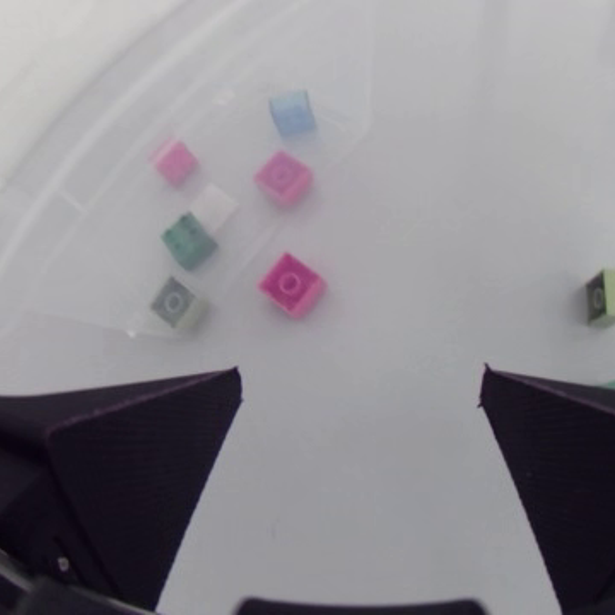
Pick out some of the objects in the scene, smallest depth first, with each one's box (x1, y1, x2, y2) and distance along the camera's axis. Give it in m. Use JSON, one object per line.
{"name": "teal toy block", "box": [152, 278, 208, 330], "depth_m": 0.247}
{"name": "bright pink toy block", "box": [258, 253, 326, 318], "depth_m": 0.251}
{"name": "teal toy block", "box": [162, 214, 217, 270], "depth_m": 0.268}
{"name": "bright pink toy block", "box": [255, 150, 313, 207], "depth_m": 0.271}
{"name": "bright pink toy block", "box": [152, 140, 198, 188], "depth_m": 0.311}
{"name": "light blue toy block", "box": [270, 91, 316, 137], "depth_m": 0.311}

